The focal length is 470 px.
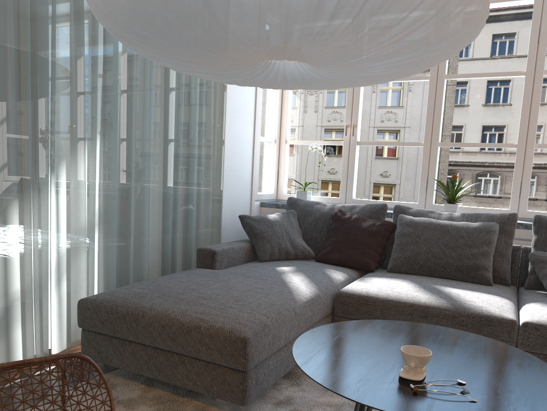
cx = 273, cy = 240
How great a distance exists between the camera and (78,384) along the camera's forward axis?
226 cm

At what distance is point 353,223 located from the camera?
343cm

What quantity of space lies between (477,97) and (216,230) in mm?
57970

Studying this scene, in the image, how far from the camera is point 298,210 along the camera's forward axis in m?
3.75

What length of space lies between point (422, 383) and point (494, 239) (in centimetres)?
199

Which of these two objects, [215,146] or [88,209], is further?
[215,146]

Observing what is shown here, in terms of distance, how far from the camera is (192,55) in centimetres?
169

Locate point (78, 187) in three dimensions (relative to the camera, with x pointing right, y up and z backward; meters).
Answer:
(-1.02, 0.28, -2.46)

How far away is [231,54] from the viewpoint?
1644 mm

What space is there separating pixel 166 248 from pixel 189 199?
0.40m

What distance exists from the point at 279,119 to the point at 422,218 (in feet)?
5.90

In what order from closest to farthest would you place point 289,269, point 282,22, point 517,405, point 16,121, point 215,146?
1. point 517,405
2. point 282,22
3. point 16,121
4. point 289,269
5. point 215,146

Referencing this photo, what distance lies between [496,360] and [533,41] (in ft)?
9.54

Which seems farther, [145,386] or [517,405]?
[145,386]

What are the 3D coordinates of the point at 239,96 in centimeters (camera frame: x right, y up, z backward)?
(-27, 115, -377)

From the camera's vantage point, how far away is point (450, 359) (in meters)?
1.55

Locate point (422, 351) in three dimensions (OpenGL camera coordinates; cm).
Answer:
(46, -34, -145)

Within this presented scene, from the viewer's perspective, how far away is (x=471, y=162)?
54.9m

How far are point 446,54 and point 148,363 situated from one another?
5.80ft

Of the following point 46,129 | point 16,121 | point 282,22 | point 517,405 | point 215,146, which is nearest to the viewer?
point 517,405

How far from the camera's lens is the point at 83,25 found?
2.39 metres

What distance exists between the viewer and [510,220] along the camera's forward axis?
3134mm

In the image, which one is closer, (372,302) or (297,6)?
(297,6)
